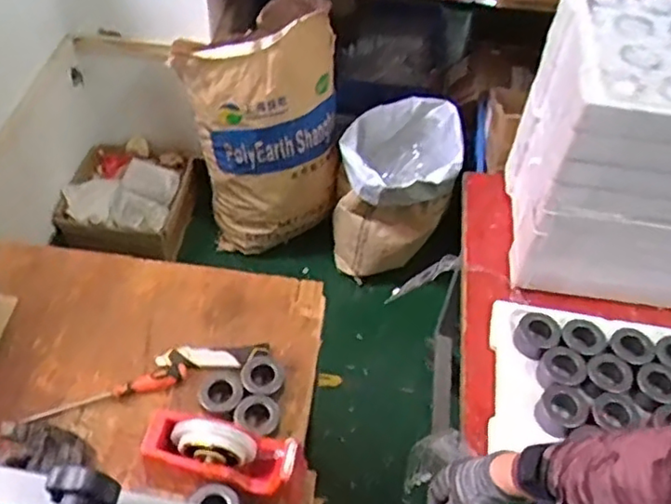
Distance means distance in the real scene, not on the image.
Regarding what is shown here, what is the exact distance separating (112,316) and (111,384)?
0.11 metres

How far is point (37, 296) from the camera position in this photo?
100.6 cm

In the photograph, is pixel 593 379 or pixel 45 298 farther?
pixel 45 298

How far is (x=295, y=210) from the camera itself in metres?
1.77

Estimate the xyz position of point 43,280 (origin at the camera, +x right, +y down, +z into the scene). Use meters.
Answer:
(-0.461, 0.045, 1.024)

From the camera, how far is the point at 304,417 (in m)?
0.92

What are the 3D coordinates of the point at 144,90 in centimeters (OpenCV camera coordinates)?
(-51.8, -43.7, 175.9)

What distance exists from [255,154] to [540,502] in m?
1.19

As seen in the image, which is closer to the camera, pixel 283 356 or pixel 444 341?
pixel 283 356

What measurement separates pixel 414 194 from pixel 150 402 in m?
0.91

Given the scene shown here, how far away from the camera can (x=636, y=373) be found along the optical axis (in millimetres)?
898

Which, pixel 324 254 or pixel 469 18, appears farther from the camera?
pixel 469 18

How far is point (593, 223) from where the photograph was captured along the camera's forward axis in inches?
35.33

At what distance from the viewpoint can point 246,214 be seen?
176.2cm

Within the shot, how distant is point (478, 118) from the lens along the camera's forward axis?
1.83 meters

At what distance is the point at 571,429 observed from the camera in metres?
0.84

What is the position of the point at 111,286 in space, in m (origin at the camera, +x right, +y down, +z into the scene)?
(-0.348, 0.054, 1.010)

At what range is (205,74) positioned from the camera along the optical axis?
1483mm

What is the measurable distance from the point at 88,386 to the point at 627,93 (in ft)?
2.63

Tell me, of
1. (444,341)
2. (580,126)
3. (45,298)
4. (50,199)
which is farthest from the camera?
(50,199)

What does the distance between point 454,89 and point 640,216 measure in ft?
3.88

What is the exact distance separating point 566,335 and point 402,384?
714 mm

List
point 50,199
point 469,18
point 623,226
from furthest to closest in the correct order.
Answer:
point 469,18
point 50,199
point 623,226
